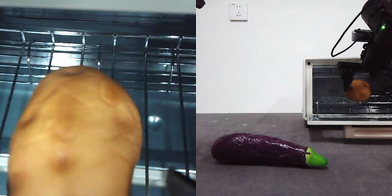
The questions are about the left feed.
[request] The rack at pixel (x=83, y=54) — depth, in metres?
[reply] 0.27 m.
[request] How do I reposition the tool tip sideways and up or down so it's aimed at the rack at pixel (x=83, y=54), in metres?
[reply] Right: 0.00 m, then up: 0.04 m.
